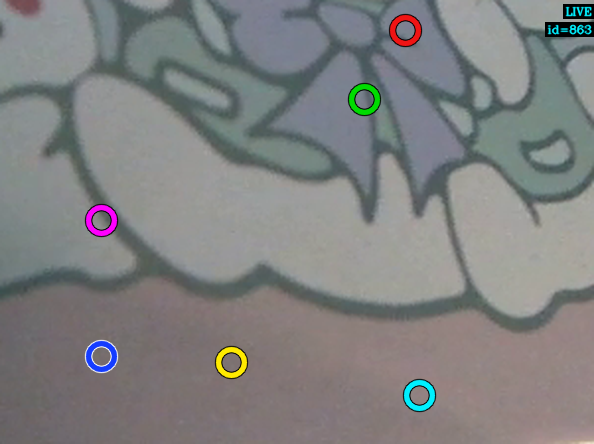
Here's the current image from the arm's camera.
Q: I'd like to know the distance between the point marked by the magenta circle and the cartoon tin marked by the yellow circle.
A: 1.0 cm
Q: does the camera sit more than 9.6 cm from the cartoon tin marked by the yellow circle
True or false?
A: false
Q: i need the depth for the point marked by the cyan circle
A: 4.6 cm
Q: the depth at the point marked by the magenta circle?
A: 3.7 cm
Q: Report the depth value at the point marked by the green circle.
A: 4.9 cm
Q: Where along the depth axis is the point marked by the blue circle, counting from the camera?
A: 3.6 cm
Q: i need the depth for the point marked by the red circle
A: 5.3 cm
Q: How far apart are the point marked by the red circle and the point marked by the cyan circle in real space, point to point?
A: 2.4 cm
